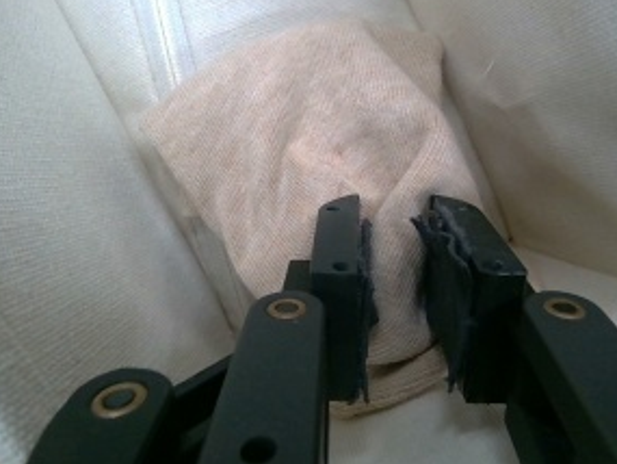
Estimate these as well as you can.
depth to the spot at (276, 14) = 0.144 meters.
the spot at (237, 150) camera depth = 0.117 meters.
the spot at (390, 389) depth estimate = 0.098 meters.
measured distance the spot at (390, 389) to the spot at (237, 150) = 0.066 meters.
